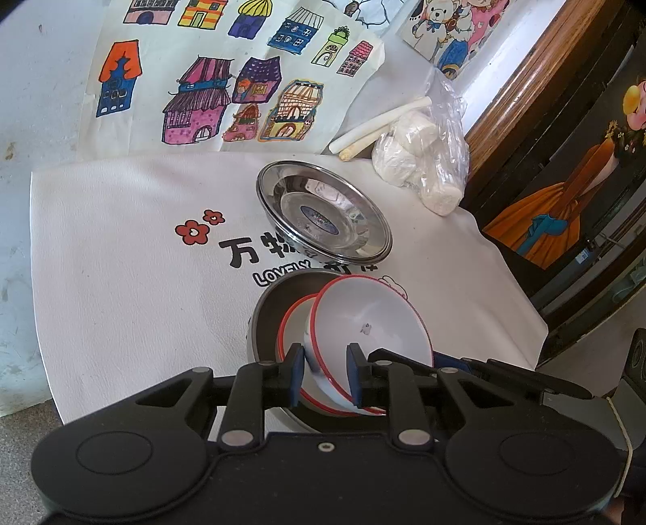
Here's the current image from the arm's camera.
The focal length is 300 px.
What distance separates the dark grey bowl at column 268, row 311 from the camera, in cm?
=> 18.1
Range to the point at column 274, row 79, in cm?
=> 31.1
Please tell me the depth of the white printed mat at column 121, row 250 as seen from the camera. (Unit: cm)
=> 20.3
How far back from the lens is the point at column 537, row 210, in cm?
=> 89.4
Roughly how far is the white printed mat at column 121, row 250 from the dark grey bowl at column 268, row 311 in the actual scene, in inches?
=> 5.5
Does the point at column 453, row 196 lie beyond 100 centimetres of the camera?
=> No.
